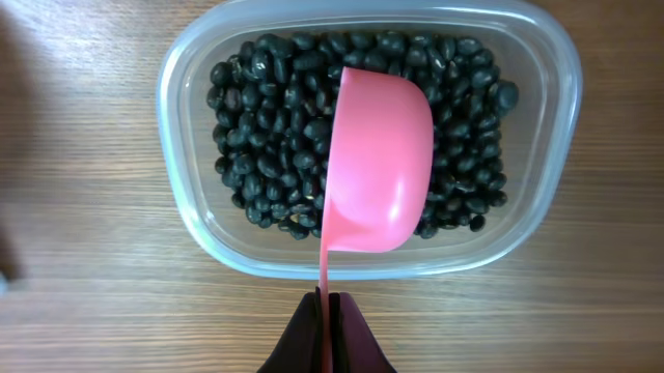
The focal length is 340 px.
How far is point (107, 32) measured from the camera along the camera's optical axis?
179mm

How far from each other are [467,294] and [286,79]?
21.9cm

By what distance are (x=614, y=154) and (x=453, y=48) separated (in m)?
0.154

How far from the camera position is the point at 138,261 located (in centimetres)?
24.3

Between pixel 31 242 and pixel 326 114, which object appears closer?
pixel 326 114

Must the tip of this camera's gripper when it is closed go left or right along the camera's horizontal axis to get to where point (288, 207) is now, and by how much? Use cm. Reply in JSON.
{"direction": "left", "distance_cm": 1.9}

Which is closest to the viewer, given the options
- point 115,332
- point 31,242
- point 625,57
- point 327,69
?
point 327,69

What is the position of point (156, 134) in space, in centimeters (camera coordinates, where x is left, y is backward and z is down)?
(10.4, -20.3, -3.1)

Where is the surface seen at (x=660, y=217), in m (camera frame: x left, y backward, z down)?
(-0.233, -0.234, 0.022)

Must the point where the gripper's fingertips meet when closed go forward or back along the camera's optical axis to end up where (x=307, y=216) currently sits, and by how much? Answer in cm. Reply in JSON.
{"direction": "forward", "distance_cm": 6.6}

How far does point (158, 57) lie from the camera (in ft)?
0.606

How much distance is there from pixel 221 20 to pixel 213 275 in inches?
7.52

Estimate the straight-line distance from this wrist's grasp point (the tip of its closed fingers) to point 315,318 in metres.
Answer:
0.019

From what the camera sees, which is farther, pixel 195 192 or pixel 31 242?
pixel 31 242

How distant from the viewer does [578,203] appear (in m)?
0.228

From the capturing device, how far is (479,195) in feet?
0.533

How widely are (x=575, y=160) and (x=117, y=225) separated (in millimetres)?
308

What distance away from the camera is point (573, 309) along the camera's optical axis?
0.888 feet

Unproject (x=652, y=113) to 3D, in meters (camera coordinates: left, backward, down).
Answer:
(-0.197, -0.203, -0.044)

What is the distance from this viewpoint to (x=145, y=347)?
0.281 metres

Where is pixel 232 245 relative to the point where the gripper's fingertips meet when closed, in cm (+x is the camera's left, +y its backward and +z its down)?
(4.5, -6.3, -0.7)

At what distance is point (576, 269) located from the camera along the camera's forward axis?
25.3cm

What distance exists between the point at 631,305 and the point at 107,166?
405mm

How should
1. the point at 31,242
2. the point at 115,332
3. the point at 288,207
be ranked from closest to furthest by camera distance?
the point at 288,207, the point at 31,242, the point at 115,332

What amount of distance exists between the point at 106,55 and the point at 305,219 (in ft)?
0.472

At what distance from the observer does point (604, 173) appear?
0.719 feet
